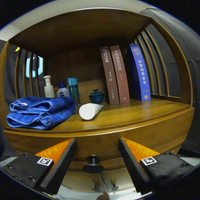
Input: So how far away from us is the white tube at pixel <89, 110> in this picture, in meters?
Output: 0.191
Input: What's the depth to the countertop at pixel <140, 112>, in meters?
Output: 0.191
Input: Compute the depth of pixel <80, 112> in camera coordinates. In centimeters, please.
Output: 19.1
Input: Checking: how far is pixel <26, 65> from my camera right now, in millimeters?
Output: 293
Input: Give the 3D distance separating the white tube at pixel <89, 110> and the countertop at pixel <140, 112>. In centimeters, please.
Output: 11.5
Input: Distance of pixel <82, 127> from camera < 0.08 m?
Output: No
